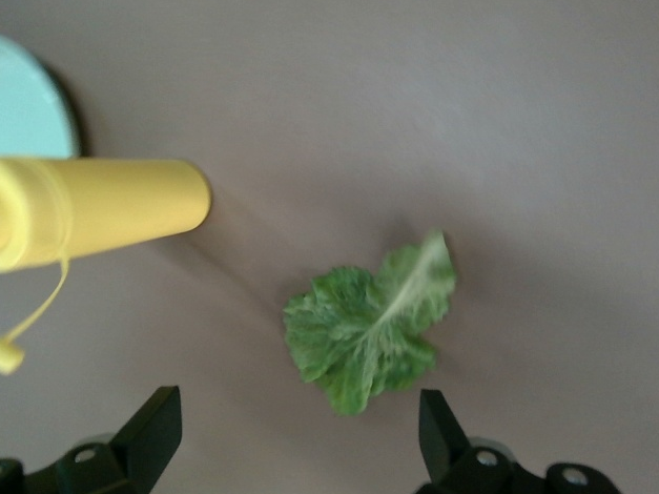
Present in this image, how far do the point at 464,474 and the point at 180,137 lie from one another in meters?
0.340

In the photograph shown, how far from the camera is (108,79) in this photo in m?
0.366

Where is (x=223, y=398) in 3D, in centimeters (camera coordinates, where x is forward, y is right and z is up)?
(39.4, -10.4, -14.8)

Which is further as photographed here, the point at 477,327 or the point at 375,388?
the point at 375,388

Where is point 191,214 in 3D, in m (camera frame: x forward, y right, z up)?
(0.337, -0.114, 0.027)

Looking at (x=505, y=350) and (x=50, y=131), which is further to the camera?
(x=50, y=131)

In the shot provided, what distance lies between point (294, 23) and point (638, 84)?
9.29 inches

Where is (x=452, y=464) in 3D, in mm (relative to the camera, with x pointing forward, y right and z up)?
(110, 34, -60)

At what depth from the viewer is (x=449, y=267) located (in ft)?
0.964

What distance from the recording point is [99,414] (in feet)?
1.481

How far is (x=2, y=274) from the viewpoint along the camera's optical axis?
1.495 feet

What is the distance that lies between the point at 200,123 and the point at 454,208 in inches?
8.73

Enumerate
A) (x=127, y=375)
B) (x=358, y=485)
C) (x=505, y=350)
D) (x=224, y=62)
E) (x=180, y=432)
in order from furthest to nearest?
(x=127, y=375) > (x=358, y=485) > (x=224, y=62) > (x=505, y=350) > (x=180, y=432)

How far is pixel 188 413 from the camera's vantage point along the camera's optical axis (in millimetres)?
411

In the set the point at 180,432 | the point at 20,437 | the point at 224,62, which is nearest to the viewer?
the point at 180,432

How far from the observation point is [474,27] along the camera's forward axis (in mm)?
273

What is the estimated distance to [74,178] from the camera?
236 millimetres

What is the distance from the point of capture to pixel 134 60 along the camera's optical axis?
1.164 ft

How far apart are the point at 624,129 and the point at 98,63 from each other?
422 millimetres

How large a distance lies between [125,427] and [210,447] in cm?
33.3

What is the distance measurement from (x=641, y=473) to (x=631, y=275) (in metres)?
0.149

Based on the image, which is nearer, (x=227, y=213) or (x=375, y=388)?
(x=375, y=388)

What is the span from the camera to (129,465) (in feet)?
0.369
